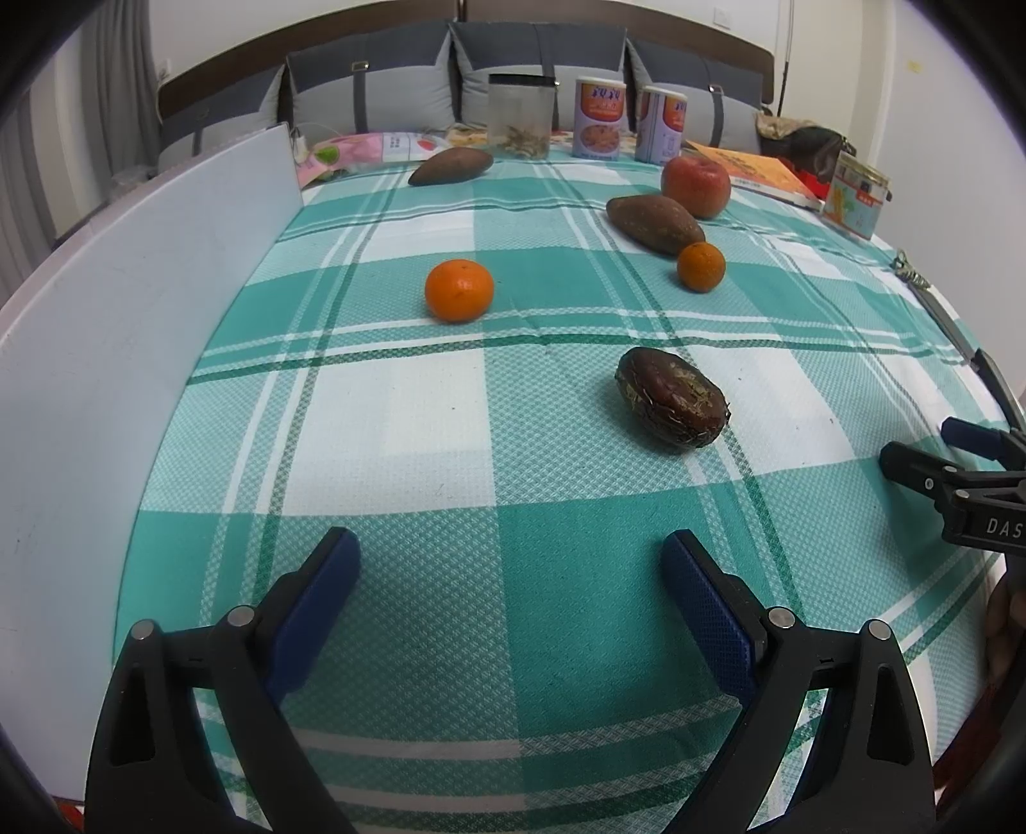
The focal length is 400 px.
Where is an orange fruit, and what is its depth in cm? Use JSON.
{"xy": [457, 288], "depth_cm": 17.2}
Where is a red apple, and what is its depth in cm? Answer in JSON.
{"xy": [692, 181], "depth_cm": 27.2}
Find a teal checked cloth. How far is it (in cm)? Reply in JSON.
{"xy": [511, 673], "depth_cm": 9.0}
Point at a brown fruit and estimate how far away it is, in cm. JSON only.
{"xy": [660, 224], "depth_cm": 22.3}
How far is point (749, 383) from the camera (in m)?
0.16
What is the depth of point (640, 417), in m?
0.13
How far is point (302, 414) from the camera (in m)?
0.15
